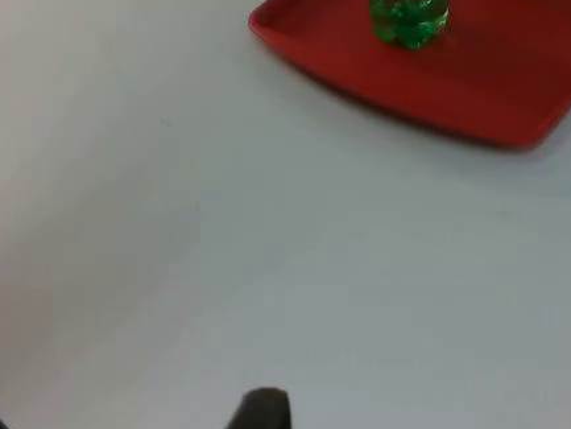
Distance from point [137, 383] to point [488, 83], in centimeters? 32.8 cm or so.
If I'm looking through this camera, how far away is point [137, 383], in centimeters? It's roughly 44.9 cm from the lens.
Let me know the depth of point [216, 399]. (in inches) That's 17.2 in.
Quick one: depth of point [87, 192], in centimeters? Roughly 55.2 cm from the viewpoint.
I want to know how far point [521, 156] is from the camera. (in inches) Approximately 21.2 in.
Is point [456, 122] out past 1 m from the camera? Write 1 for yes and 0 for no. 0
